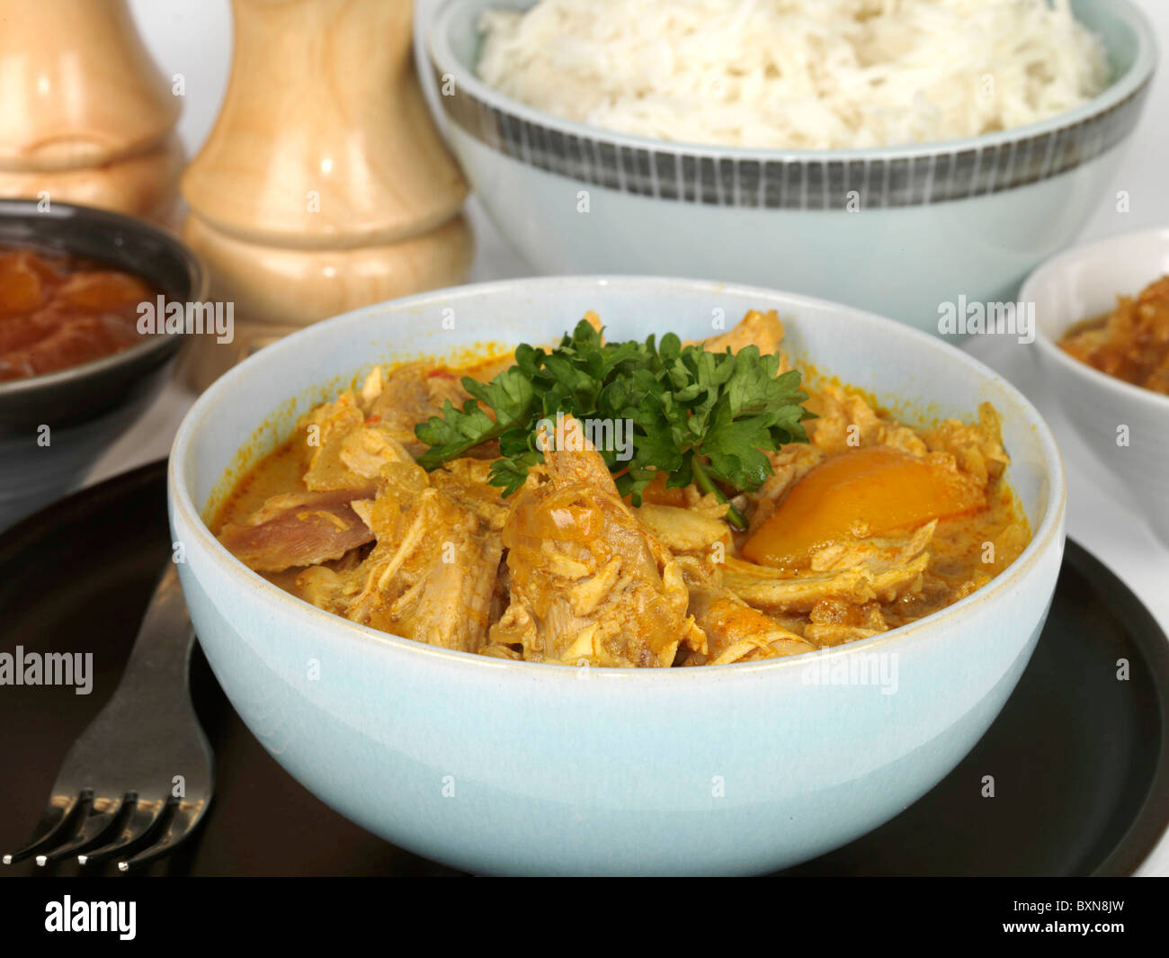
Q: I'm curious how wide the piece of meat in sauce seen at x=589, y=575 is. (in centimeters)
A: I'd say 3.0 centimeters.
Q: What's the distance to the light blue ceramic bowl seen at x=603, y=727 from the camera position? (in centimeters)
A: Roughly 31.3 centimeters from the viewpoint.
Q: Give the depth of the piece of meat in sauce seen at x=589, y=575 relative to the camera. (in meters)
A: Looks like 0.333 meters.
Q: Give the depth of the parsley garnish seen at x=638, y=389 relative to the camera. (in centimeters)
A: 37.3 centimeters or so.
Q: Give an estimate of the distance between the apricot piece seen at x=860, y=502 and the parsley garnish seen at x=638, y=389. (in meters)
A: They're about 0.045 meters apart.
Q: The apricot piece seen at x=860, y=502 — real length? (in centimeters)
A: My estimate is 4.3 centimeters.
